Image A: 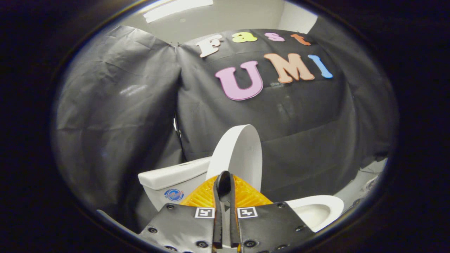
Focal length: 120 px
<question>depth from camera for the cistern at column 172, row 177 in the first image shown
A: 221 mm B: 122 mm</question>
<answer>A</answer>
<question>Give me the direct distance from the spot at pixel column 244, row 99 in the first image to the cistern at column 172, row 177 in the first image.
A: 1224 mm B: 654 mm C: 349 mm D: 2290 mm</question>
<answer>B</answer>
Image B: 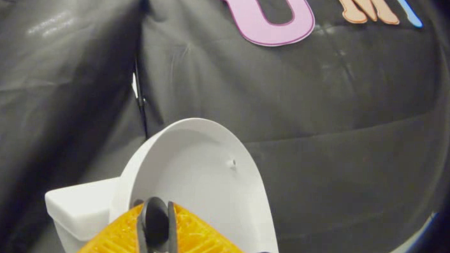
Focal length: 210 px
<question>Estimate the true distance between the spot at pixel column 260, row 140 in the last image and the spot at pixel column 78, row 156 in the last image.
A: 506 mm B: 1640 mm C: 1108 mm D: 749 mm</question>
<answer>A</answer>
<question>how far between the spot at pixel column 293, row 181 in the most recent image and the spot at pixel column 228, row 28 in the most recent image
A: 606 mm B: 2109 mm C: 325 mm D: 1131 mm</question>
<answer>A</answer>
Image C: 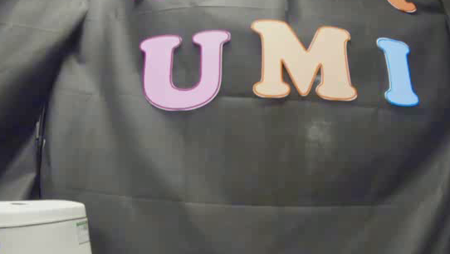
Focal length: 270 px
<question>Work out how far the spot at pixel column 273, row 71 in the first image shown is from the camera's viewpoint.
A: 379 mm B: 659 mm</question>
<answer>B</answer>
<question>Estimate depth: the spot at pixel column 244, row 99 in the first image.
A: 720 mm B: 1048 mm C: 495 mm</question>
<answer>A</answer>
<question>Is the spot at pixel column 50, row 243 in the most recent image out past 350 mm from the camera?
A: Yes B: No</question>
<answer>A</answer>
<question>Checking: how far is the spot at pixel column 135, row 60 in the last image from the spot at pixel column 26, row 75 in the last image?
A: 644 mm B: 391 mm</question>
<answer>B</answer>
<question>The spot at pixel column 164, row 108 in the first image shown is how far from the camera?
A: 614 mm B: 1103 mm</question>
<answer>A</answer>
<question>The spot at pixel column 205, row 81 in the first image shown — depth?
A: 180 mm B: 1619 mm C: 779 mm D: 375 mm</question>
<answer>C</answer>
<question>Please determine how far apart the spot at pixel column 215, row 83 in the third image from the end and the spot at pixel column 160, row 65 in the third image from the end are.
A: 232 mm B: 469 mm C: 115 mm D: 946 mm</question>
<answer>B</answer>
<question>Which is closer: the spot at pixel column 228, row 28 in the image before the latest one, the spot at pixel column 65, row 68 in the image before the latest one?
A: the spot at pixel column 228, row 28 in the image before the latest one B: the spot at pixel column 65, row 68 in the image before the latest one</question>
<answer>B</answer>
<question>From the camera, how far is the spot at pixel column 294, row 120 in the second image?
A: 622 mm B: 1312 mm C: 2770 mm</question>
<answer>A</answer>
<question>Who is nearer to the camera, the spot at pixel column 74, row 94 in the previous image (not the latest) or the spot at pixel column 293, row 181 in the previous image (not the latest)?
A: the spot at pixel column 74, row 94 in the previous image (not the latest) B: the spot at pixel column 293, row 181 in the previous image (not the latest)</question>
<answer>A</answer>
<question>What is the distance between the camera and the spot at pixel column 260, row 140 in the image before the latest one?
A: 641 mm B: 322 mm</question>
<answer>A</answer>
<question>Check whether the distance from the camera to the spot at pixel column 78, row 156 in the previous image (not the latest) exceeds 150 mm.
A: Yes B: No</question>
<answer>A</answer>
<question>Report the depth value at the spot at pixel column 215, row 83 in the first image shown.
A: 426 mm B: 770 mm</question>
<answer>B</answer>
